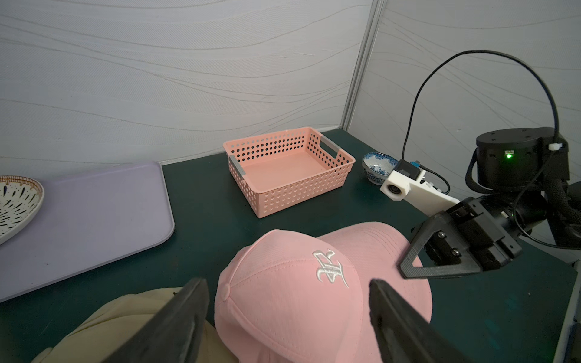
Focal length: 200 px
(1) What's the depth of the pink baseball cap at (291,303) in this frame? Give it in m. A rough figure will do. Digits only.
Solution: 0.15
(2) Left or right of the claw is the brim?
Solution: right
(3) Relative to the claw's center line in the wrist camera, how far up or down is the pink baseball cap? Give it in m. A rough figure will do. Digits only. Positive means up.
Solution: -0.06
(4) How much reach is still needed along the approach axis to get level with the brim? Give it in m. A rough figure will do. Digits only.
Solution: 0.11
